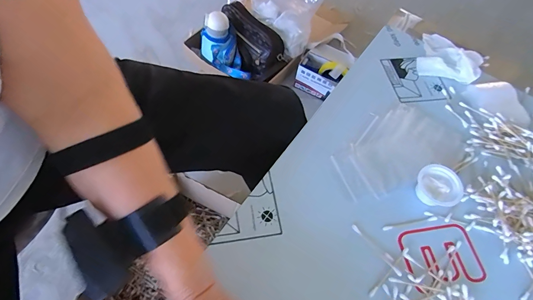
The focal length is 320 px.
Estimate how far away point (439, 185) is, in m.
0.391
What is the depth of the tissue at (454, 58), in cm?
53.1
